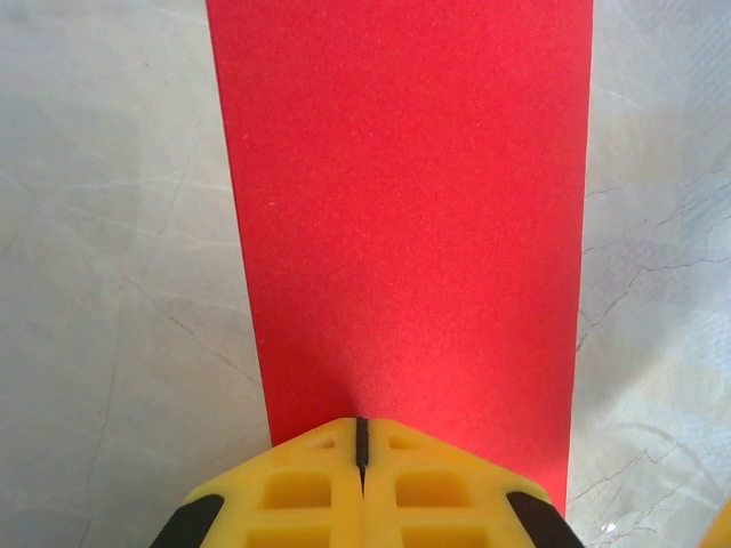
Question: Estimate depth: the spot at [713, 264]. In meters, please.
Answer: 0.205 meters

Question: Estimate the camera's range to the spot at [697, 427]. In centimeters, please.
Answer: 22.8 centimeters

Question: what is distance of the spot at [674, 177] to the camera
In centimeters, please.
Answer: 16.6 centimeters

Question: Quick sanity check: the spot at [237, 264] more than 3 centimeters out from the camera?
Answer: yes

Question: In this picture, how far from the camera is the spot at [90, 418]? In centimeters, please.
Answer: 6.5 centimeters

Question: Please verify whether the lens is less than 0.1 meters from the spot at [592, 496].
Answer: no

